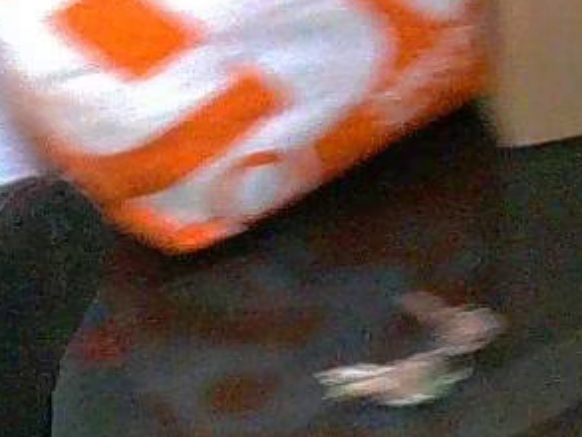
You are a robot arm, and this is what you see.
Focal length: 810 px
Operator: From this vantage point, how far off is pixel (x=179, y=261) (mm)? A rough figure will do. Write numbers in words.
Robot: five hundred twenty-two millimetres
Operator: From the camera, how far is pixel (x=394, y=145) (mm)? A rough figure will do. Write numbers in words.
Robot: five hundred sixty-eight millimetres
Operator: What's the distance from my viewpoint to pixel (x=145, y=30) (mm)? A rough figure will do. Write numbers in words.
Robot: four hundred thirty-two millimetres
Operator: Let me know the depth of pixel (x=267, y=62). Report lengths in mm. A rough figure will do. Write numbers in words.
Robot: four hundred sixty millimetres
